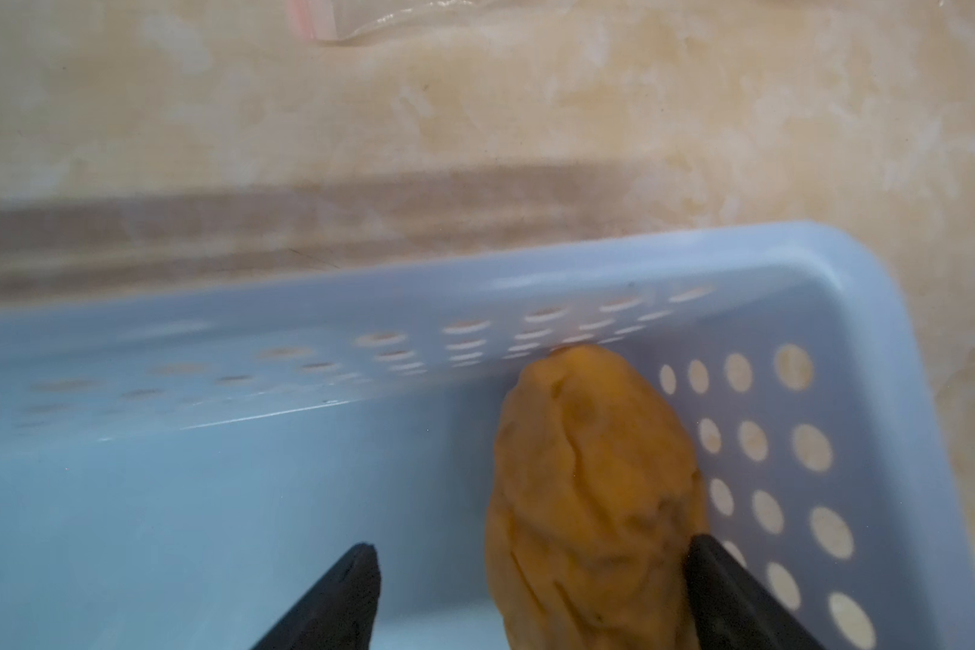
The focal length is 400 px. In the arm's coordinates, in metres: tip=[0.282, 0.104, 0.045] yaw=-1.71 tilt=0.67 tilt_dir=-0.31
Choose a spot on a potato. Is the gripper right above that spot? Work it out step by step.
Potato: at (594, 499)
Spot straight below the gripper: (534, 564)
Gap right in the picture ~ 0.011 m
Gap up in the picture ~ 0.017 m
Picture right, in the arm's axes = (cos(yaw), sin(yaw)) = (cos(-1.71), sin(-1.71)) = (-0.139, -0.990)
Picture up, in the arm's axes = (-sin(yaw), cos(yaw)) = (0.990, -0.139)
Move = gap right * picture right + gap up * picture up = 0.011 * (-0.139, -0.990) + 0.017 * (0.990, -0.139) = (0.015, -0.013) m
Goal = tip + move = (0.282, 0.104) + (0.015, -0.013) = (0.297, 0.091) m
Length of the move = sqrt(0.015**2 + (-0.013)**2) = 0.01985 m
Lined up (within 0.02 m)? 0.01985 < 0.02, so yes
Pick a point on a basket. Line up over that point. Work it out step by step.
Basket: at (840, 257)
Spot straight below the gripper: (534, 564)
Gap right in the picture ~ 0.048 m
Gap up in the picture ~ 0.057 m
Picture right, in the arm's axes = (cos(yaw), sin(yaw)) = (cos(-1.71), sin(-1.71)) = (-0.139, -0.990)
Picture up, in the arm's axes = (-sin(yaw), cos(yaw)) = (0.990, -0.139)
Move = gap right * picture right + gap up * picture up = 0.048 * (-0.139, -0.990) + 0.057 * (0.990, -0.139) = (0.050, -0.055) m
Goal = tip + move = (0.282, 0.104) + (0.050, -0.055) = (0.332, 0.049) m
Length of the move = sqrt(0.050**2 + (-0.055)**2) = 0.074 m
Lined up before the move (within 0.02 m)? 0.074 >= 0.02, so no
